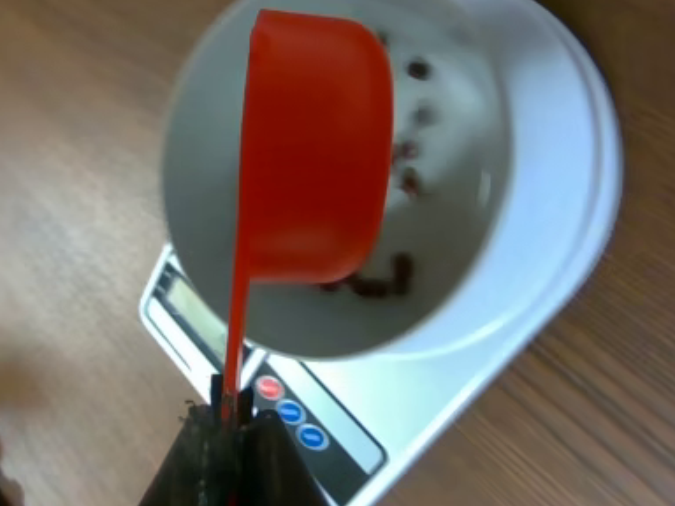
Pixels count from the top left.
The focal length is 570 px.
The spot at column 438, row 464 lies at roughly 9.8 in from the camera.
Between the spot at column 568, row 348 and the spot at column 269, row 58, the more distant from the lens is the spot at column 568, row 348.
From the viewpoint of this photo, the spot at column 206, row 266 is 7.9 in away.
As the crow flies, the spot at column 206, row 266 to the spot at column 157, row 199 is 5.2 in.
